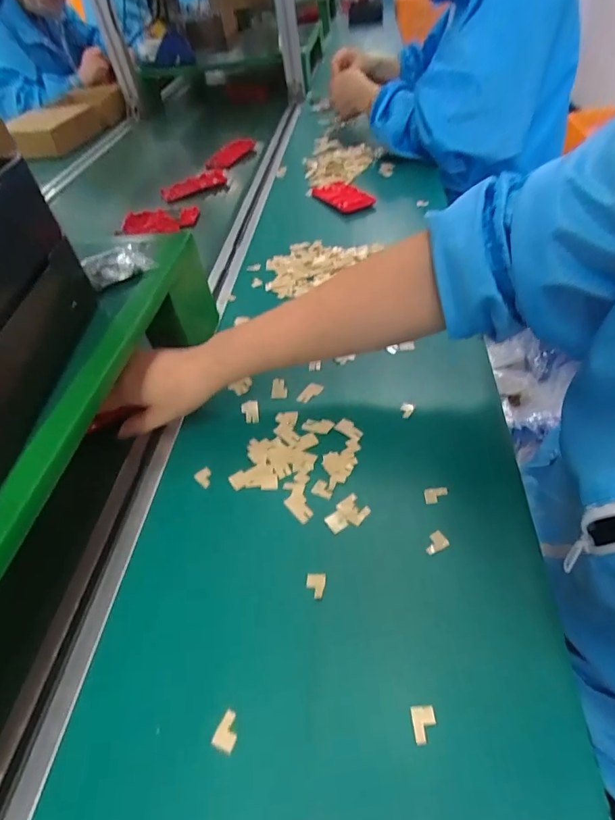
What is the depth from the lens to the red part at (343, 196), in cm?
75.1
